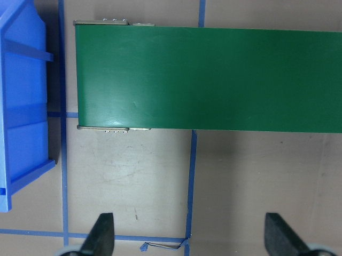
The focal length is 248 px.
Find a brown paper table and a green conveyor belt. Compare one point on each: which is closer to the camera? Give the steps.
Brown paper table: at (267, 176), depth ~ 46.7 cm
Green conveyor belt: at (214, 80), depth ~ 37.3 cm
Depths: 37.3 < 46.7
Answer: green conveyor belt
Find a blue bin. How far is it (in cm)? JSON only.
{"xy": [21, 106], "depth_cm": 36.6}
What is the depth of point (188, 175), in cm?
46.8
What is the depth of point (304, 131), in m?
0.383
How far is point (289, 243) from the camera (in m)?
0.115
